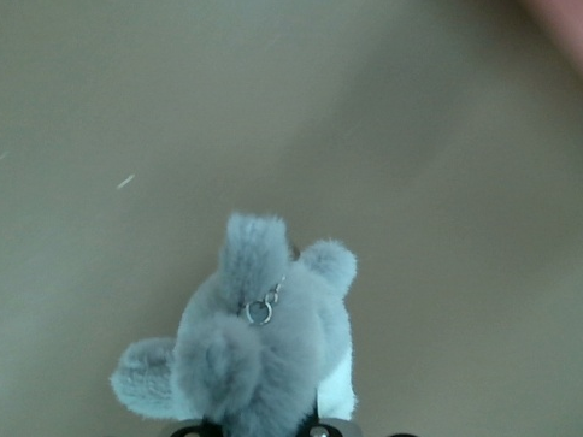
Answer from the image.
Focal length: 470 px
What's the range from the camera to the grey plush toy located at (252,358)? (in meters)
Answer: 0.119
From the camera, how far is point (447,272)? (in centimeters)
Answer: 37.7
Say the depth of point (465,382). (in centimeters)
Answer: 40.7
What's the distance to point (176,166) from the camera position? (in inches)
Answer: 13.3
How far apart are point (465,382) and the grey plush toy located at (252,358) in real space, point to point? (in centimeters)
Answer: 35.0
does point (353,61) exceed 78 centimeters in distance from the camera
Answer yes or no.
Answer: no
